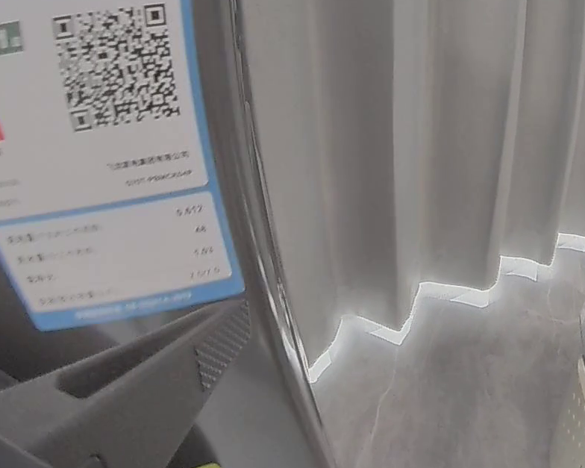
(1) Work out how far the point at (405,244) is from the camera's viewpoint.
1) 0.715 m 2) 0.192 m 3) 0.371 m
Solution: 1
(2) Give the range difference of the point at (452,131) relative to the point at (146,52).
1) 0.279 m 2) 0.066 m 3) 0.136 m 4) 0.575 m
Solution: 4
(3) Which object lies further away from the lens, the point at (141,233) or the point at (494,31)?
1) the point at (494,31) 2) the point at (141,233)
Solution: 1
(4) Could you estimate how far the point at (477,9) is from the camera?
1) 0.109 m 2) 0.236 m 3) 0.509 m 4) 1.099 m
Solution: 3
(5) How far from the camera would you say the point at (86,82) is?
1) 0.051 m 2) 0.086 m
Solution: 2
